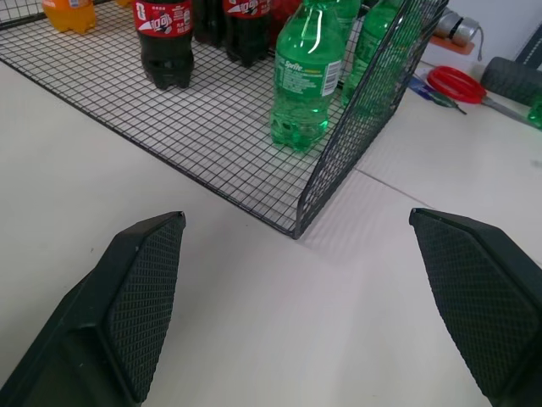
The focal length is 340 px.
In camera coordinates, the surface at (469,328) has a depth of 7.3 cm.
From the lens, the surface at (106,77) is about 40.3 cm away.
Straight-line distance, the surface at (489,393) to the surface at (163,200): 25.9 cm.
Subtracting the depth of the surface at (489,393) from that of the surface at (374,24) gives 27.3 cm.
By my estimate, the surface at (112,320) is 5.8 cm from the camera.
